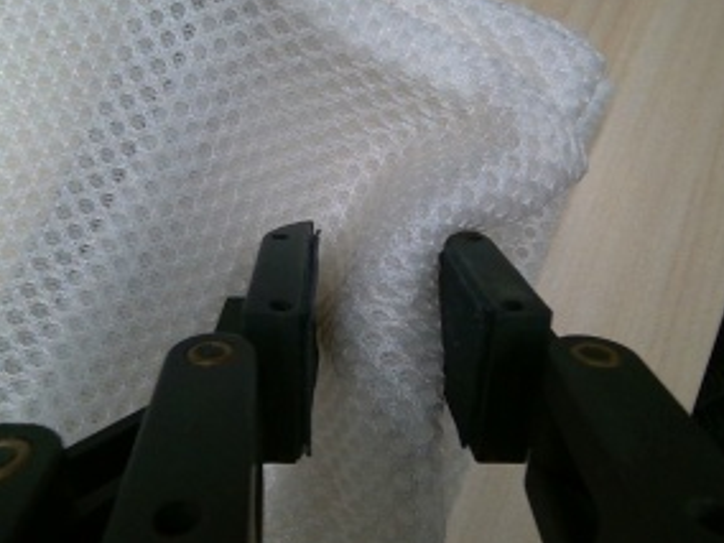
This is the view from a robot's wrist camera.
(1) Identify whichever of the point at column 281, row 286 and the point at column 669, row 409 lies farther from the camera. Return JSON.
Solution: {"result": "point at column 281, row 286"}
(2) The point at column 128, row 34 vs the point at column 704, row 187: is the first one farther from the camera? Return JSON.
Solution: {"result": false}
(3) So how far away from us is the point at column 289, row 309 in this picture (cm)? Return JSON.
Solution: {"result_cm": 8.1}
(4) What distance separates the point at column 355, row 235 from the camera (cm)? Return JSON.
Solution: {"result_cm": 10.6}
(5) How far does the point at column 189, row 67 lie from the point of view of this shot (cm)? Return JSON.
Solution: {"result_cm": 10.9}
